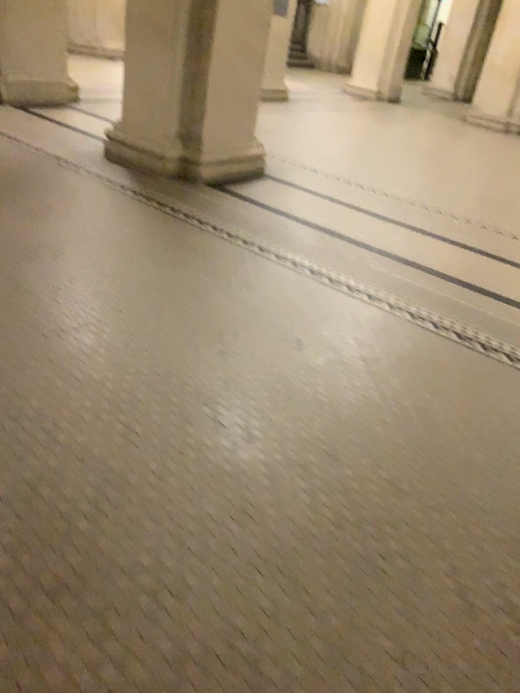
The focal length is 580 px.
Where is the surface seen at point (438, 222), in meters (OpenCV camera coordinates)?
(1.37, -0.89, 4.40)

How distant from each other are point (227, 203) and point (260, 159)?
101cm

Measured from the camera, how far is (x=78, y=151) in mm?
4449

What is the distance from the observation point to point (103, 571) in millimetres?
1355

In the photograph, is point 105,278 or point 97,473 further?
point 105,278

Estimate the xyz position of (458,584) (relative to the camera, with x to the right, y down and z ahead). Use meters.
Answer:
(0.51, 0.64, 1.49)

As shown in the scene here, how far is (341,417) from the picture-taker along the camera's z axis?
2051mm

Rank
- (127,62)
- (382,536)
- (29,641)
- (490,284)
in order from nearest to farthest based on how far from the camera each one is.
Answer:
(29,641) < (382,536) < (490,284) < (127,62)

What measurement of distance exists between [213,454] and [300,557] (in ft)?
1.41

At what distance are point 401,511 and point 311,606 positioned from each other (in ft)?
1.50

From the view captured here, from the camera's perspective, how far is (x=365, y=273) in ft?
11.0

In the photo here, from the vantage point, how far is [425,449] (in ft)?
6.47

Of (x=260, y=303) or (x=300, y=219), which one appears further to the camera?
(x=300, y=219)

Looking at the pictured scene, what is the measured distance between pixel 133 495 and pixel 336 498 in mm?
587

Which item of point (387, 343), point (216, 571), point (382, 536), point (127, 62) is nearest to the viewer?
point (216, 571)

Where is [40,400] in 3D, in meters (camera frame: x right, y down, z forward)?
(-0.70, 0.20, 1.85)

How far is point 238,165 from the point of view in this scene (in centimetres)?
472

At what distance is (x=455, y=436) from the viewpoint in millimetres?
2072

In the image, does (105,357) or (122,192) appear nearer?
(105,357)

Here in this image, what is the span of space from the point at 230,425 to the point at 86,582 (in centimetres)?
71

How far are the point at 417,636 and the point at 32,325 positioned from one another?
1711 mm

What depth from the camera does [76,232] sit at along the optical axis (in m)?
3.13

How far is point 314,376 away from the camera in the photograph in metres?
2.26
